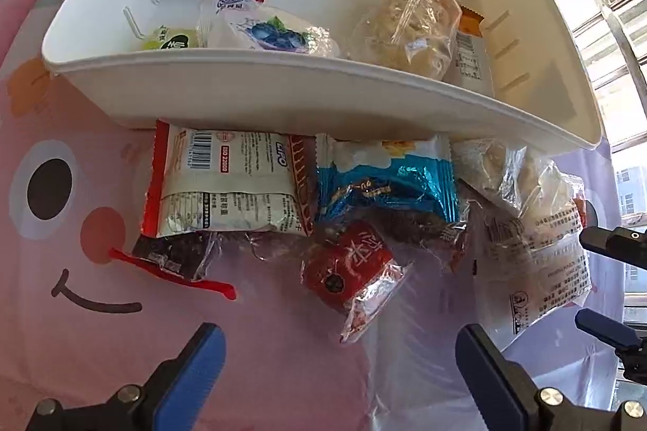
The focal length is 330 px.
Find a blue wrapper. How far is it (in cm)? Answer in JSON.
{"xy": [393, 174], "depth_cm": 15.0}
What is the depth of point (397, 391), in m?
0.194
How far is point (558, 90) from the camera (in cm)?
17.9
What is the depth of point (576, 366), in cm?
24.0
